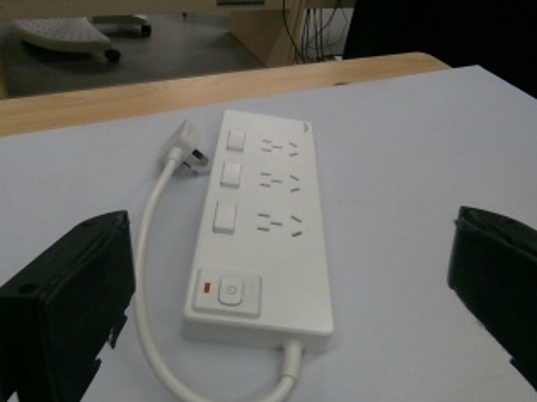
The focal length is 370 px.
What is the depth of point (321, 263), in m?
0.24
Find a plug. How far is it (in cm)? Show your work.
Position in the image: (181, 145)
Endpoints: (163, 150), (198, 141)
Size in the image = √((198 - 163)² + (150 - 141)²) = 36 px
Real size ≈ 2.8 cm
Depth = focal length · real size / size in the image = 370 · 2.8 / 36 = 28.8 cm
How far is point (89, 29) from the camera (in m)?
1.65
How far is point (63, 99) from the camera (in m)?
0.40
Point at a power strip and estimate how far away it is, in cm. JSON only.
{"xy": [258, 304], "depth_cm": 21.1}
